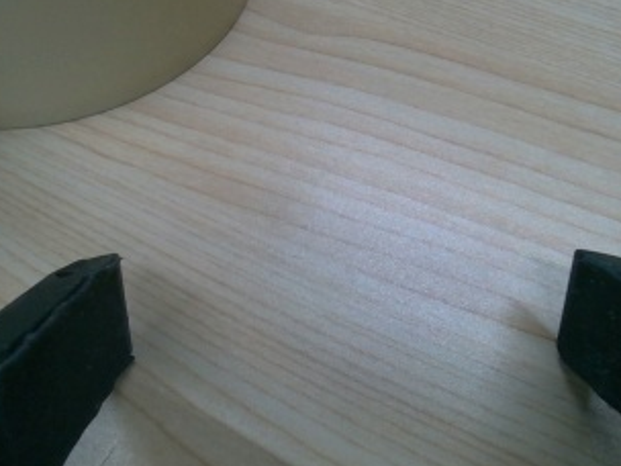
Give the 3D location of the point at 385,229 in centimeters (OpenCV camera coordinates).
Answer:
(1.8, -0.1, 10.9)

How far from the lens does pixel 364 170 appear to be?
11.7 cm

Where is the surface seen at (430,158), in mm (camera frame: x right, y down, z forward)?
(32, -20, 119)

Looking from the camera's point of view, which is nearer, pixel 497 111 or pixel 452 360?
pixel 452 360

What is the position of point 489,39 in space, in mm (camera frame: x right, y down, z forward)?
(56, -61, 140)

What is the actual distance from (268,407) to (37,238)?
0.229 feet

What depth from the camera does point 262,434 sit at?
0.09 meters

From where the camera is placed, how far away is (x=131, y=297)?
0.331ft

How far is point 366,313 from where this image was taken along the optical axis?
0.10m

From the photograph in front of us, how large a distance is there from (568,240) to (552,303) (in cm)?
1.8

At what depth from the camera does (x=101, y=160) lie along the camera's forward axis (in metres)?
0.12

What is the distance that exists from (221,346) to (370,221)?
4.6 centimetres

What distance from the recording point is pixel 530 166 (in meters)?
0.12

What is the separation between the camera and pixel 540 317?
0.10 meters

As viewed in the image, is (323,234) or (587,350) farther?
(323,234)

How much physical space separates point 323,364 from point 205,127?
0.235 feet

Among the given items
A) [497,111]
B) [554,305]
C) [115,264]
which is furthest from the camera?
[497,111]

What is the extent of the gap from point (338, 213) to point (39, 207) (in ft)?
0.25

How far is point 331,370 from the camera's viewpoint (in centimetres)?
9.4

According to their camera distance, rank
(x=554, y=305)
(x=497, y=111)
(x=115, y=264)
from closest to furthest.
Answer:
1. (x=115, y=264)
2. (x=554, y=305)
3. (x=497, y=111)

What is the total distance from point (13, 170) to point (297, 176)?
0.08 meters

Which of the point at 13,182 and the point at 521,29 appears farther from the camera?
the point at 521,29

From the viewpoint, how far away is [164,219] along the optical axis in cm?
11.0
